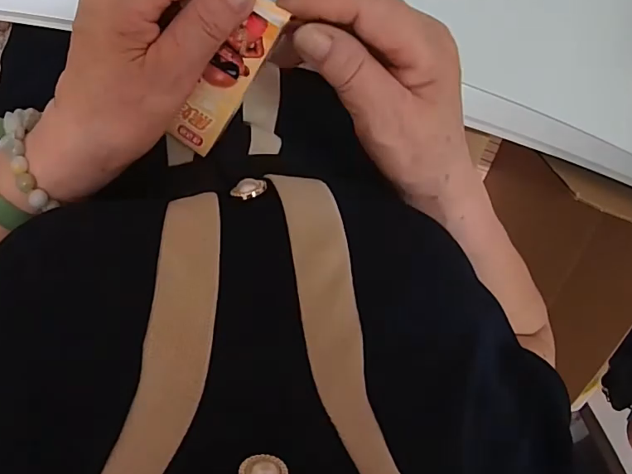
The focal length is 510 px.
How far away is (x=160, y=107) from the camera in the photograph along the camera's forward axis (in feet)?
0.66

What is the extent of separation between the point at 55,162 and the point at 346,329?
14.8 cm

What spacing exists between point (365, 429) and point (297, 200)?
0.345ft

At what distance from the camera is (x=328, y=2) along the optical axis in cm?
20.5

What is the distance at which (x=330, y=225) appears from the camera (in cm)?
22.9

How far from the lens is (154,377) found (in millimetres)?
171

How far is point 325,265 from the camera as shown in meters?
0.22

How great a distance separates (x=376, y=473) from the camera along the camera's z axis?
0.18 m

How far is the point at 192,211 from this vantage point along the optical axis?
0.21 metres

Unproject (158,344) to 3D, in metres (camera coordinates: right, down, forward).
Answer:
(-0.055, 0.039, 0.175)

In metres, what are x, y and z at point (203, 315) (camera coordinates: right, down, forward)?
(-0.041, 0.030, 0.186)

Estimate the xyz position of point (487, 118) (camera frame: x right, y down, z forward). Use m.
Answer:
(0.162, -0.099, 0.439)

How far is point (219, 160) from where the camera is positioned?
277 millimetres

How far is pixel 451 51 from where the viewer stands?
8.55 inches
